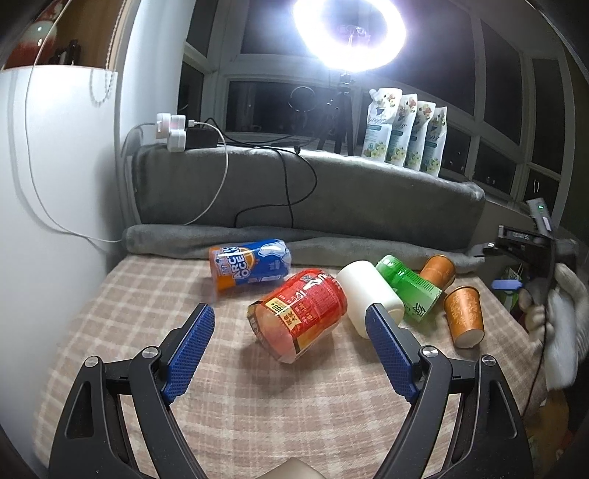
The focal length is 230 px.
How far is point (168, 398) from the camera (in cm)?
5.7
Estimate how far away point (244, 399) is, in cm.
19.2
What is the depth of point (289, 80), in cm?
90.7
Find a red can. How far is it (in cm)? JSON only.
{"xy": [300, 313], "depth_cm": 22.2}
